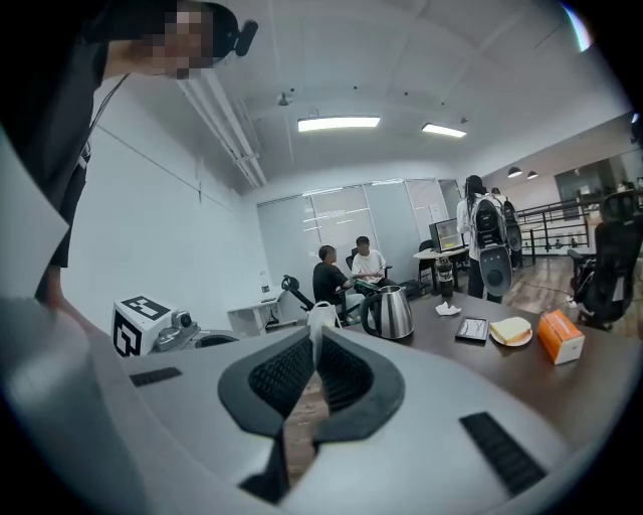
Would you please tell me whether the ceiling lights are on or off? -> They are on.
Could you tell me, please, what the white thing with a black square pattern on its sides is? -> It is a white box with black-and-white printed markers on it.
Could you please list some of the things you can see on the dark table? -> On the table there are a kettle, a crumpled white tissue, a small dark tray, a plate with bread on it and an orange box.
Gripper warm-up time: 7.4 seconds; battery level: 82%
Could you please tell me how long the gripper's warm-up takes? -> The gripper's warm-up takes 7.4 seconds.
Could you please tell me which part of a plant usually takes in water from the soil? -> The roots.
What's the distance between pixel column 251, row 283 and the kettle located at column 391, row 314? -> I get 7.8 feet.
